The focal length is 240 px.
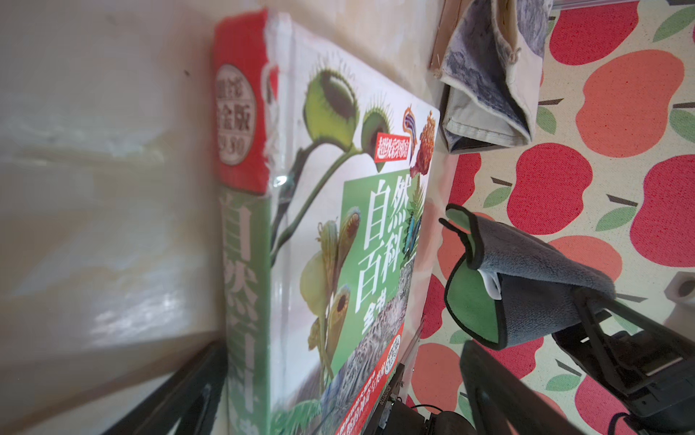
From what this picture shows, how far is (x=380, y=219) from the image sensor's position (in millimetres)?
133

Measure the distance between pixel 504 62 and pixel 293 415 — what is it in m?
0.27

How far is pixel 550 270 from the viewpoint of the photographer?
25.5 cm

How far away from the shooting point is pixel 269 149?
0.197ft

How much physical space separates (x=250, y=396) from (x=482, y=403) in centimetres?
8.0

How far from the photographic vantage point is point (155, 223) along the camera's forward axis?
68mm

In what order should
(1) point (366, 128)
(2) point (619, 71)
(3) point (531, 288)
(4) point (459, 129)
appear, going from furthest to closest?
(2) point (619, 71)
(4) point (459, 129)
(3) point (531, 288)
(1) point (366, 128)

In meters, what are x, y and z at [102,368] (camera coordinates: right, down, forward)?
(-0.064, 0.039, 0.065)

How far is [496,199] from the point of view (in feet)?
1.90

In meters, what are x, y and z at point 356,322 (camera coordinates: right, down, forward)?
(0.007, 0.058, 0.137)

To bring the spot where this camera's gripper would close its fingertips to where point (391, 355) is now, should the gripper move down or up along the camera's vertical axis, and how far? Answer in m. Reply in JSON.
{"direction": "down", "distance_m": 0.078}

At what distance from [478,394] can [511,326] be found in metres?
0.23

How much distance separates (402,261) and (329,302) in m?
0.10

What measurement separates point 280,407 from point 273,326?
36mm

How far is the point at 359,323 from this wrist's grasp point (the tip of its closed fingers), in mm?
50

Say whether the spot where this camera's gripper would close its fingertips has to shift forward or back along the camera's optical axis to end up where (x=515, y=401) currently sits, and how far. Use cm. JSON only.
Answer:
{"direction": "back", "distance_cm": 2.9}

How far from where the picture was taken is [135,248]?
0.213 feet

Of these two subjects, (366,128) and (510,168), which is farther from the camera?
(510,168)

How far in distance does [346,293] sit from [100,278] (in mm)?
86

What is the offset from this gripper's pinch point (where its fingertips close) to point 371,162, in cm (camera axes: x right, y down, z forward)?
(1.2, -7.1, 1.2)

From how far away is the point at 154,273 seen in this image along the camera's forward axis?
0.230 ft

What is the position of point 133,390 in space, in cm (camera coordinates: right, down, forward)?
(-6.2, 4.9, 7.2)

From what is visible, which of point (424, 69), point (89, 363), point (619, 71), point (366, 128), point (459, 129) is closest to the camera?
point (89, 363)

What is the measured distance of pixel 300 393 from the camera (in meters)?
0.10

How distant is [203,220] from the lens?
0.08 metres

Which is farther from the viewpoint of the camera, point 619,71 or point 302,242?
point 619,71

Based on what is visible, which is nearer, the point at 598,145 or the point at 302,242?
the point at 302,242
